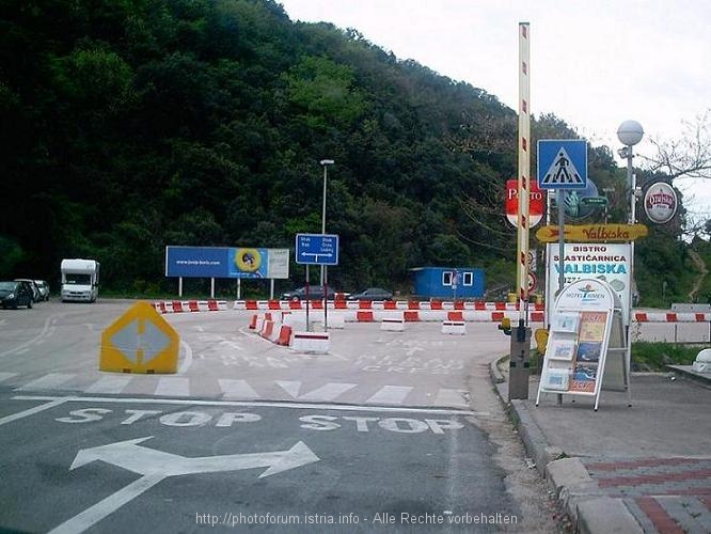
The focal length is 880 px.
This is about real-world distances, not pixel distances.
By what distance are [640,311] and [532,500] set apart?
116 ft

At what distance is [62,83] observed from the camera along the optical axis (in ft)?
232

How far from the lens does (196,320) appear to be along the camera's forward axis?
4081 cm

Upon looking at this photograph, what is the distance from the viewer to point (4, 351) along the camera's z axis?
21.3 m

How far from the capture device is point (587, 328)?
12.6 m

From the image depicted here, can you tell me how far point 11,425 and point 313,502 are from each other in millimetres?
5000

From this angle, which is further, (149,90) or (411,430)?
(149,90)

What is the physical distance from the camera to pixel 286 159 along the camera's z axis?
256 ft

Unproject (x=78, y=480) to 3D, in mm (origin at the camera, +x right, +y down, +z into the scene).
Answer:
(-2441, 1877, 7754)

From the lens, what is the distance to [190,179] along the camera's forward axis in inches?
2876

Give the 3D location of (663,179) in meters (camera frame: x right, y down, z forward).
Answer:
(7.74, -2.19, 22.11)

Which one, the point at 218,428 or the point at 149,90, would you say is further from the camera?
the point at 149,90

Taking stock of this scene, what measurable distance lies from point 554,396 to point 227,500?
7.89m

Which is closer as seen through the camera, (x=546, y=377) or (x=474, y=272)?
(x=546, y=377)

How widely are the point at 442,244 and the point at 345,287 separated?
369 inches

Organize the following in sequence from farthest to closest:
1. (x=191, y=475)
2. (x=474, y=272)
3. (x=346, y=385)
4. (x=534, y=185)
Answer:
(x=474, y=272) > (x=534, y=185) > (x=346, y=385) > (x=191, y=475)

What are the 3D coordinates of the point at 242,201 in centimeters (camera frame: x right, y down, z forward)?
(-942, -549, 7362)

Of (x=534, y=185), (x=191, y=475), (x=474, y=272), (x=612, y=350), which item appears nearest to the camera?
(x=191, y=475)

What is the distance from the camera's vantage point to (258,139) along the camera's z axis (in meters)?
78.0

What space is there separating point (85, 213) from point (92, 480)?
6605 centimetres

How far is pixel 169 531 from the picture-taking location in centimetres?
629

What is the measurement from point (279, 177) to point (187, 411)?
65.1m

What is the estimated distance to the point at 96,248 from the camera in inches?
2675
